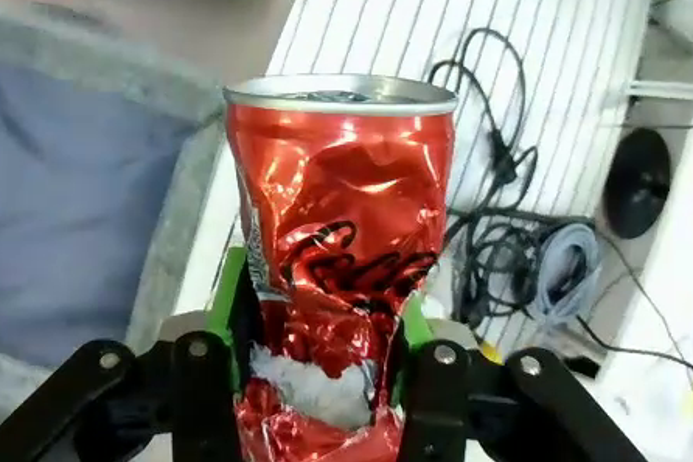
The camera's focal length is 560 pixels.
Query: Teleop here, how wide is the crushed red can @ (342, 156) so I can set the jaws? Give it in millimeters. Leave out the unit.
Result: 41
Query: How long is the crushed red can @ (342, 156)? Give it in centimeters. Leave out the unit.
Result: 7.2
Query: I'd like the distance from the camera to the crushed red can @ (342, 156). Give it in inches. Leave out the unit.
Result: 4.1
